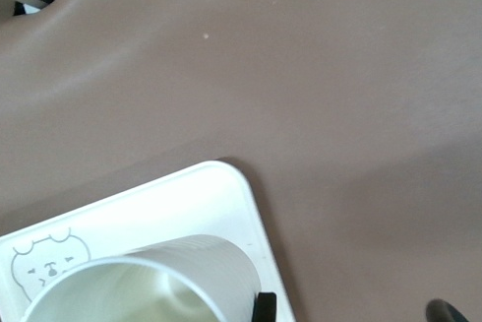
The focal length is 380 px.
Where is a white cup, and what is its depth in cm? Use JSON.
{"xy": [161, 294], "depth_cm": 18.8}
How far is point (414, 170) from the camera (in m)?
0.29
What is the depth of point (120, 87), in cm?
34.5
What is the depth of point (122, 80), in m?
0.34
